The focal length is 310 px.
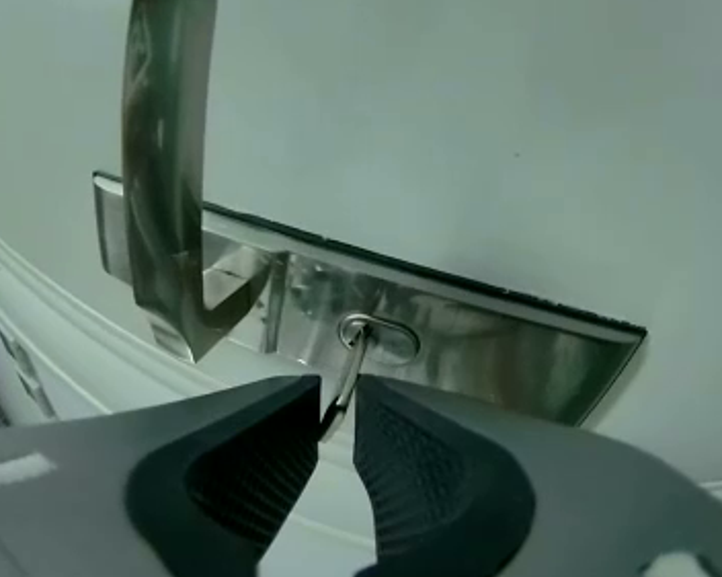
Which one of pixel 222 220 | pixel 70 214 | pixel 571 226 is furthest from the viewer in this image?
pixel 70 214

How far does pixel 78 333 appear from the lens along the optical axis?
0.223 meters

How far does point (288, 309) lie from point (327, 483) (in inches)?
5.22

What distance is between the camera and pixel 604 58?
7.5 centimetres

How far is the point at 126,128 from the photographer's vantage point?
0.225 feet

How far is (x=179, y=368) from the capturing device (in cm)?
20.3

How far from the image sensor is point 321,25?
0.298ft

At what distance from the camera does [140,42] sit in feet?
0.175

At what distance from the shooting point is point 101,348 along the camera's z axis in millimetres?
219

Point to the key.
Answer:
(351, 376)

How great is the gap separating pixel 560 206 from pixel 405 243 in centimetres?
6.4

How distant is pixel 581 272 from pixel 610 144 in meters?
0.051

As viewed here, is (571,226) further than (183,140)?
Yes

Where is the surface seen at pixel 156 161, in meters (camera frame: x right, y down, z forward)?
(-0.062, -0.036, 0.076)

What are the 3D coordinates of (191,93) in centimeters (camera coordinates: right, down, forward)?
(-5.1, -5.7, 7.3)

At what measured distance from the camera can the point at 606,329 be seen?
0.129 m

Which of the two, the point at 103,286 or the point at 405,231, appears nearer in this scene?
the point at 405,231

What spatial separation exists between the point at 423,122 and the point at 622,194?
0.083 metres
